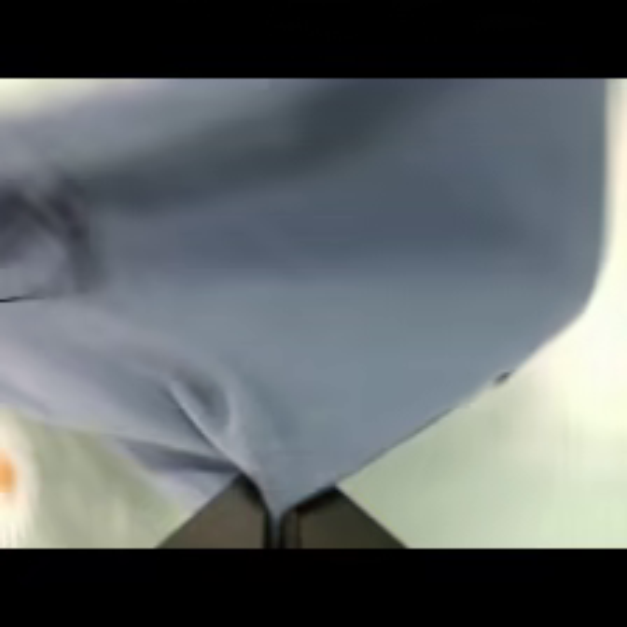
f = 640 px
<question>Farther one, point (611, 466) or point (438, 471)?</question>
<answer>Point (438, 471) lies farther out.</answer>
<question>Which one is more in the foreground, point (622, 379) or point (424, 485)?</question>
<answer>Point (622, 379) is closer to the camera.</answer>
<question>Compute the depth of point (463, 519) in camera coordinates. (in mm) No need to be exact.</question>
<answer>Roughly 379 millimeters.</answer>
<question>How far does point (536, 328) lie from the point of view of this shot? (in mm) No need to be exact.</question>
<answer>341 millimeters.</answer>
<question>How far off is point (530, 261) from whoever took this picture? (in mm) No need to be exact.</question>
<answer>Its depth is about 335 millimeters.</answer>
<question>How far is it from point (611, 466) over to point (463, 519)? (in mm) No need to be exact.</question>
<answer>88 millimeters or so.</answer>
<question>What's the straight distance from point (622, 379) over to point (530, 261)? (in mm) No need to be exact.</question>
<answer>About 74 millimeters apart.</answer>
